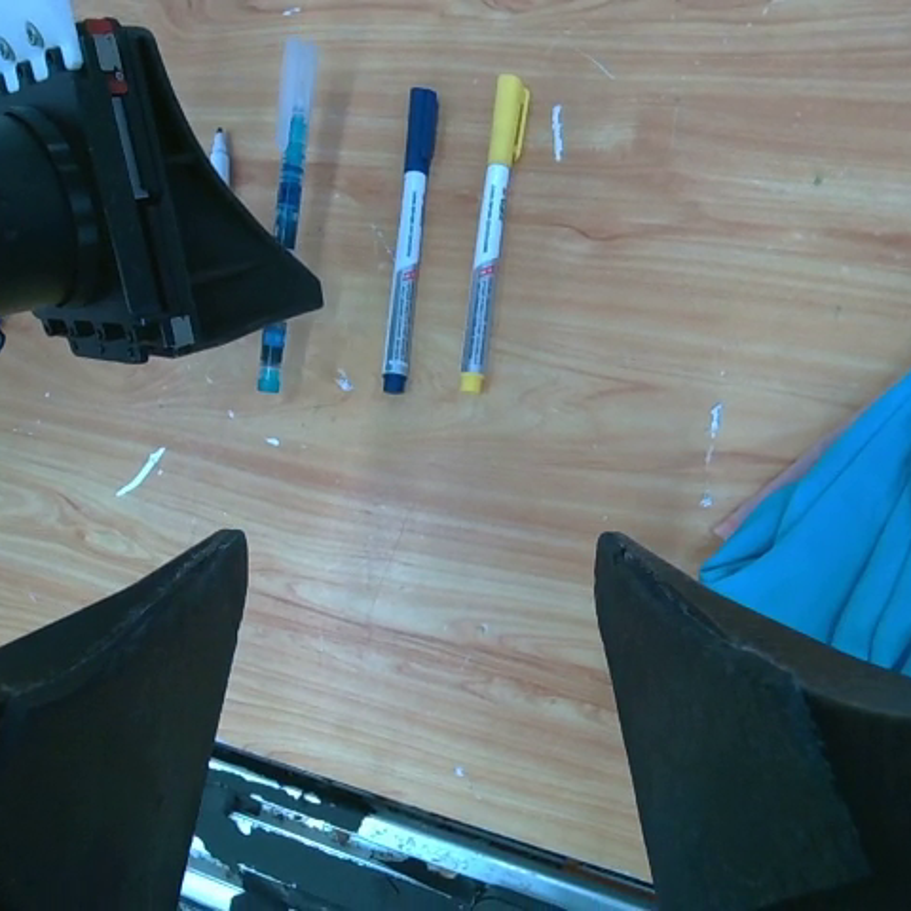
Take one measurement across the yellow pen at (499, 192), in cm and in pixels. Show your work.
Real span ~ 13.9 cm
Endpoints: (472, 391), (515, 77)
Span in the image = sqrt((515 - 472)**2 + (391 - 77)**2) = 317 px
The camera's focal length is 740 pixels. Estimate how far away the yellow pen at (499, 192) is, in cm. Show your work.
Depth = focal length * real span / span in the image = 740 * 13.9 / 317 = 32.4 cm
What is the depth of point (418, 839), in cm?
30.2
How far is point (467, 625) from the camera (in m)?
0.306
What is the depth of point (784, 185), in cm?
29.4
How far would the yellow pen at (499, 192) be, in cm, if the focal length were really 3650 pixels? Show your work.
Depth = focal length * real span / span in the image = 3650 * 13.9 / 317 = 160.0 cm
